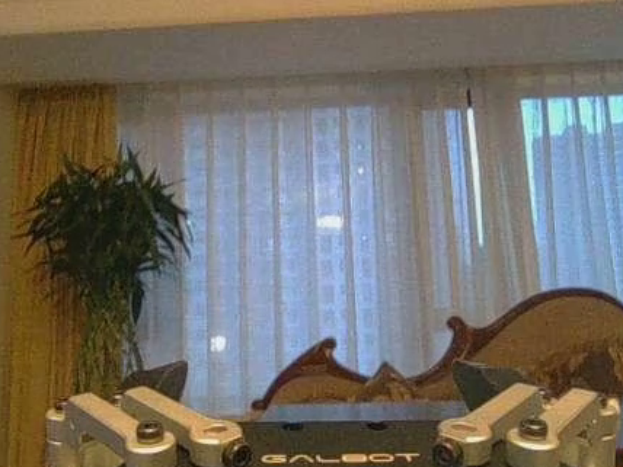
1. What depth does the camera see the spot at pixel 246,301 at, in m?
around 3.18 m
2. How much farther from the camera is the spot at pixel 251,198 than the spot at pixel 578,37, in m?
around 0.48 m
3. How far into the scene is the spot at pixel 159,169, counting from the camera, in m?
around 3.24 m
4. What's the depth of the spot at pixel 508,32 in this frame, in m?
around 2.67 m
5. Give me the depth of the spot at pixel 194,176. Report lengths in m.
around 3.27 m
